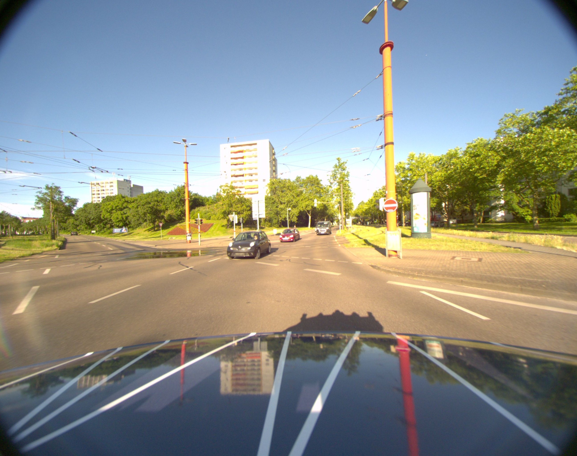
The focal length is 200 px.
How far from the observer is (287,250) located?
15.2 meters

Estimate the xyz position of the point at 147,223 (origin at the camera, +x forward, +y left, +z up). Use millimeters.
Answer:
(55634, 39076, 1859)

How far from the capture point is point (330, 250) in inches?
532

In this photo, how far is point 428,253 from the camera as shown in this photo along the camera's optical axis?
1042 cm

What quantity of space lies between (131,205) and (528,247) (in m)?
72.2

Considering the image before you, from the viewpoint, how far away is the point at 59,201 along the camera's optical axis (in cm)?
2673

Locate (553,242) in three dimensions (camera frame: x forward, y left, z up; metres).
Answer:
(11.05, -14.37, -0.65)

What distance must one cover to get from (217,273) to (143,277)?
2.65 m

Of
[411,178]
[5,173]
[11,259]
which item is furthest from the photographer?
[411,178]

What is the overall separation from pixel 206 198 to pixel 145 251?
4719 centimetres

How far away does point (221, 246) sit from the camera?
68.2 ft

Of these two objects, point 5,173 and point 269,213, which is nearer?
point 5,173

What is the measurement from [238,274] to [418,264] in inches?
284

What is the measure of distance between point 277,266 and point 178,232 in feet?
147

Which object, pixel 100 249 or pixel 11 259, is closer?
pixel 11 259

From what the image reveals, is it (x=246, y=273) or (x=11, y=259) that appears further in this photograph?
(x=11, y=259)

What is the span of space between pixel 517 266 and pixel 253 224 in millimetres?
54043

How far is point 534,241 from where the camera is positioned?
37.9 feet

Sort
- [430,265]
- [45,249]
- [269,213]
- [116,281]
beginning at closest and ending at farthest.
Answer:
1. [116,281]
2. [430,265]
3. [45,249]
4. [269,213]

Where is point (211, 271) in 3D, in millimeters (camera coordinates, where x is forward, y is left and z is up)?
(8471, 3286, -1704)

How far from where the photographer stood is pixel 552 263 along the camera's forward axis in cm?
731

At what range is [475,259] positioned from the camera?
862 centimetres

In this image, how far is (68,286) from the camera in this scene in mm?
6507
